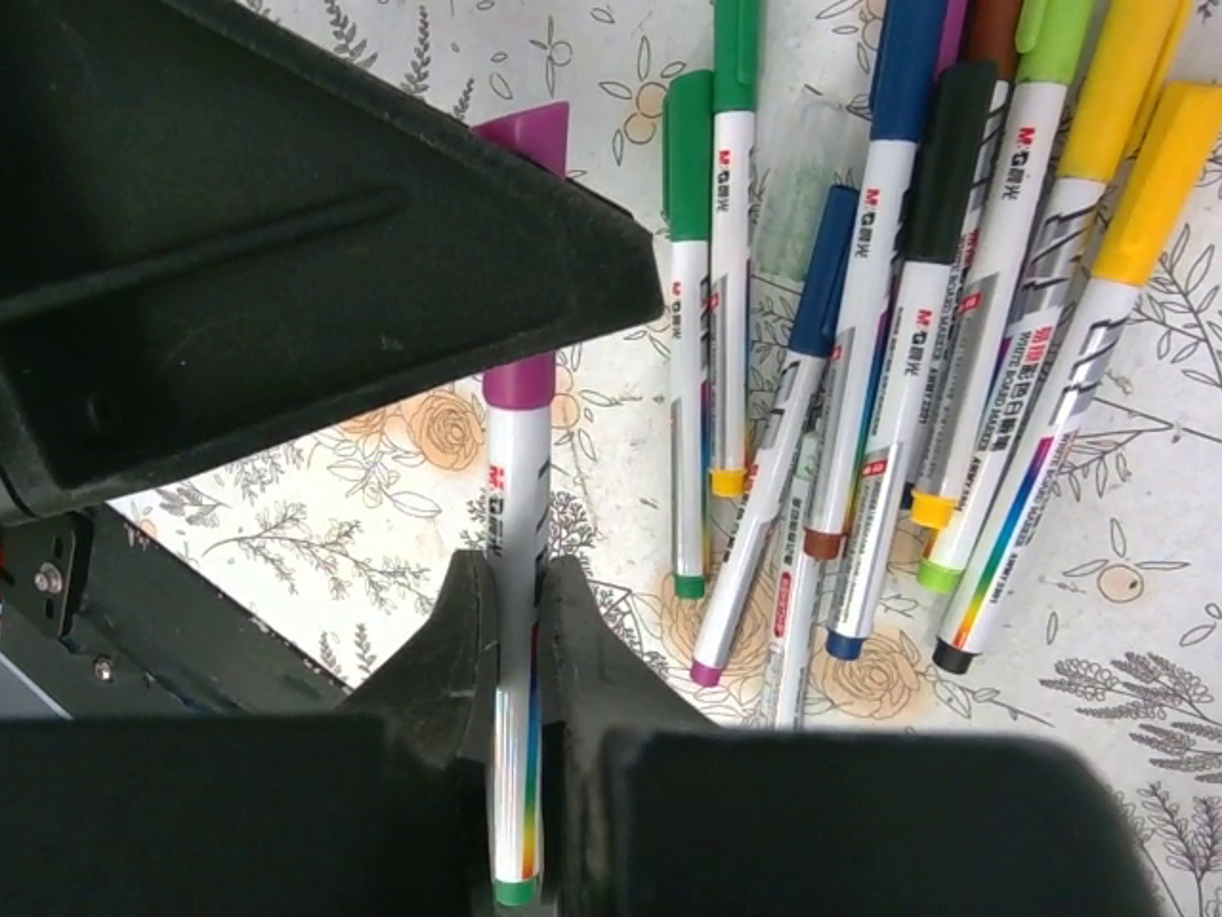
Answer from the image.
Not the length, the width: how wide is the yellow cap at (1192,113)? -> 1.2 centimeters
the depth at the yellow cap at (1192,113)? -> 16.4 centimeters
